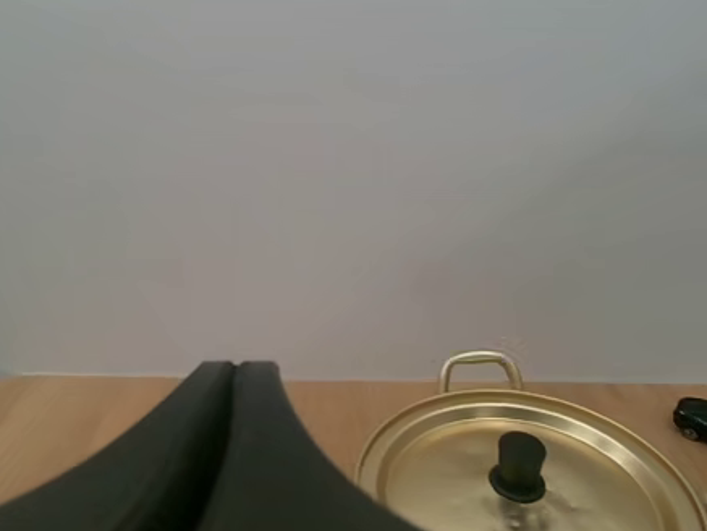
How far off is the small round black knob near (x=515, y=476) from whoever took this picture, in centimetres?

31.2cm

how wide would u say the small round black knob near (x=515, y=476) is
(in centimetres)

2.1cm

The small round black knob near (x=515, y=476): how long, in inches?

1.3in

